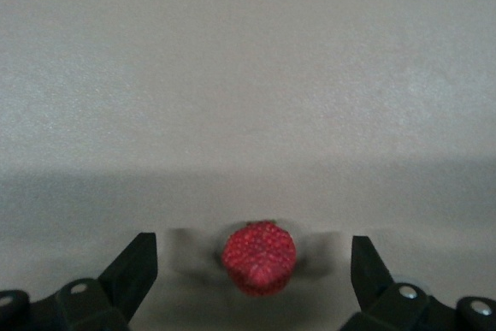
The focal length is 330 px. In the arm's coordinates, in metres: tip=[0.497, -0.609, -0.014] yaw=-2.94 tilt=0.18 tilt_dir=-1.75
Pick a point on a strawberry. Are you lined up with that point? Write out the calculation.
Strawberry: pixel (258, 257)
Spot straight below the gripper: (254, 254)
Error right in the picture ≈ 0.002 m
Error up in the picture ≈ 0.008 m
Picture right, in the arm's axes = (cos(yaw), sin(yaw)) = (cos(-2.94), sin(-2.94)) = (-0.980, -0.200)
Picture up, in the arm's axes = (-sin(yaw), cos(yaw)) = (0.200, -0.980)
Move = error right * picture right + error up * picture up = 0.002 * (-0.980, -0.200) + 0.008 * (0.200, -0.980) = (0.000, -0.008) m
Target = tip + move = (0.497, -0.609) + (0.000, -0.008) = (0.497, -0.617) m
Length of the move = sqrt(0.000^2 + (-0.008)^2) = 0.008 m
Lined up (within 0.02 m)? 0.008 < 0.02, so yes
